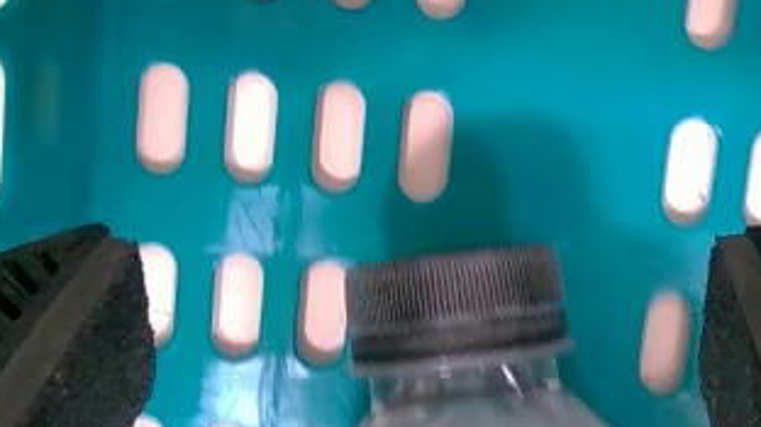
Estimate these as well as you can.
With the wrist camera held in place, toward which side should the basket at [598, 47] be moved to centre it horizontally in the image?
left

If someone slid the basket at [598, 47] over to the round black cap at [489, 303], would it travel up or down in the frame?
down

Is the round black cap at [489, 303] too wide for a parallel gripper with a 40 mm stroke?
no

